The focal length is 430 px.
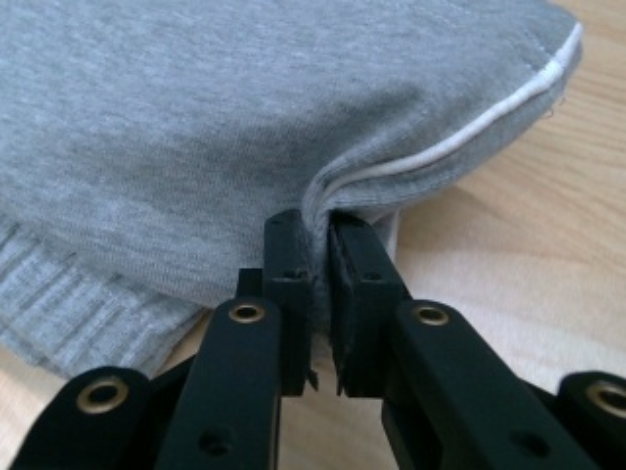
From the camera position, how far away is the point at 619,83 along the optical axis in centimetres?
16.0

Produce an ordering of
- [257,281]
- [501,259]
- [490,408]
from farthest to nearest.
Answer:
[501,259]
[257,281]
[490,408]

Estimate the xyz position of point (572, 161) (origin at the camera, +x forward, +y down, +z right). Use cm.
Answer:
(14.4, -2.4, 8.3)

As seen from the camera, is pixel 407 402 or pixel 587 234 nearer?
pixel 407 402

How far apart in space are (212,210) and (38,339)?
4.9 cm

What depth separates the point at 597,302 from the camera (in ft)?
0.40

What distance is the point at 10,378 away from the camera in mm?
107

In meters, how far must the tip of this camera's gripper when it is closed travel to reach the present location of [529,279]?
0.06

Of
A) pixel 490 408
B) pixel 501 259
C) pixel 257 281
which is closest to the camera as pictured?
pixel 490 408

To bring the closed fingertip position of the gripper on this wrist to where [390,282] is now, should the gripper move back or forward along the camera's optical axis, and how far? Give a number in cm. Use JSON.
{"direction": "back", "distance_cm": 3.9}

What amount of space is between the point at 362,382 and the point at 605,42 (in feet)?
0.56

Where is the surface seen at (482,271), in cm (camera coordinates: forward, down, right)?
(12.6, 1.0, 4.8)

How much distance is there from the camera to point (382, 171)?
0.10 meters

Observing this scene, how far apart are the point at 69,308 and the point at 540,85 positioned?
4.68 inches

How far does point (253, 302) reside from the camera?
0.233 feet

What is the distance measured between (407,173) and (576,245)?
2.62 inches

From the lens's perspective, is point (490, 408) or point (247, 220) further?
point (247, 220)

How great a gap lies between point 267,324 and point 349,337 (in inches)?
0.67

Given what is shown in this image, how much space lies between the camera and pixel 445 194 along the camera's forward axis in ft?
0.45

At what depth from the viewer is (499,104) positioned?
0.10 metres

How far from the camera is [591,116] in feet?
0.50

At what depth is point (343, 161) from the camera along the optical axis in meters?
0.10

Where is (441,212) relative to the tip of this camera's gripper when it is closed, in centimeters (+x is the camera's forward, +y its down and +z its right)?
(2.1, -1.3, 3.9)

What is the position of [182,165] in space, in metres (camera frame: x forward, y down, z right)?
(0.097, -0.016, -0.030)

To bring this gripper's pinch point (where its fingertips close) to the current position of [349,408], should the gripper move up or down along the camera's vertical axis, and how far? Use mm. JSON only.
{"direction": "down", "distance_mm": 37}

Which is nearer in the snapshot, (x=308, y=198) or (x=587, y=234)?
(x=308, y=198)

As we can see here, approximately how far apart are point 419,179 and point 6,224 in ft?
0.35
